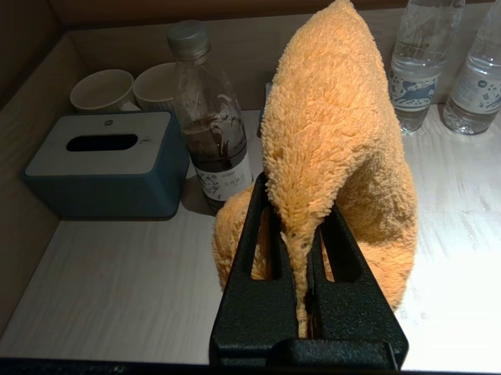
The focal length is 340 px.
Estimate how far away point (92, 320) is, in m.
0.36
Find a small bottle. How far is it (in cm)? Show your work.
Location: (207, 112)
Edge pixels: (179, 123), (237, 103)
Size in the image = sqrt((237 - 179)**2 + (123 - 103)**2) = 61 px
Physical size ~ 5.6 cm
Distance from the camera = focal length * physical size / size in the image = 340 * 5.6 / 61 = 31.2 cm
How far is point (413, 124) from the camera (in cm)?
47.9
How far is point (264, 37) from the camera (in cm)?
44.9
